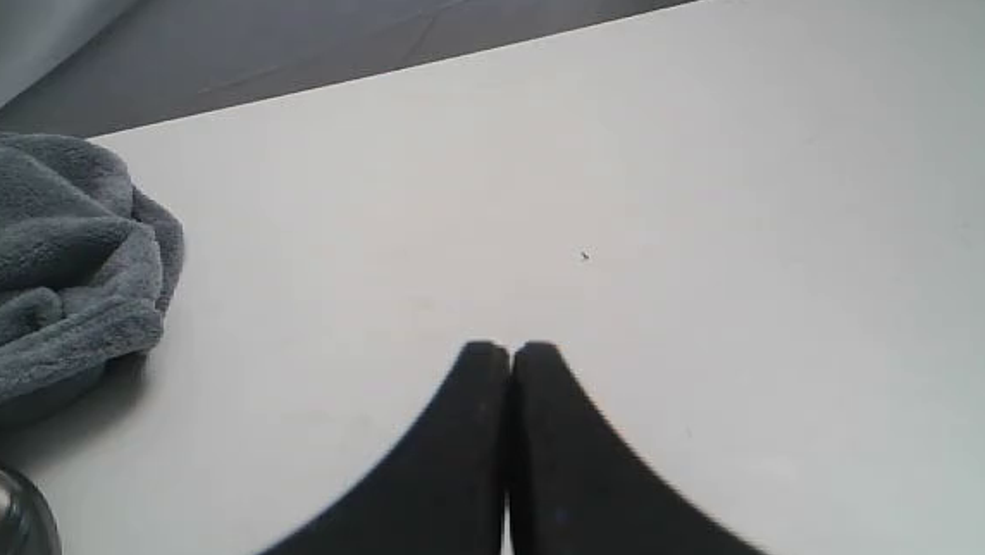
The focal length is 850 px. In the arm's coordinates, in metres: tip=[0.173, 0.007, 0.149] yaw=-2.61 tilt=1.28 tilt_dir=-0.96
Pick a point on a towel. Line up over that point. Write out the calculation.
Towel: at (43, 261)
Going straight down, the gripper lands: below the image
Gap right in the image ≈ -0.284 m
Gap up in the image ≈ 0.273 m
Image right, in the arm's axes = (cos(yaw), sin(yaw)) = (cos(-2.61), sin(-2.61)) = (-0.862, -0.507)
Image up, in the arm's axes = (-sin(yaw), cos(yaw)) = (0.507, -0.862)
Move = gap right × image right + gap up × image up = -0.284 × (-0.862, -0.507) + 0.273 × (0.507, -0.862) = (0.383, -0.091) m
Goal = tip + move = (0.173, 0.007) + (0.383, -0.091) = (0.556, -0.084) m
Distance to move = √(0.383² + (-0.091)²) = 0.394 m
Lined up to begin with (within 0.02 m)? 0.394 ≥ 0.02, so no
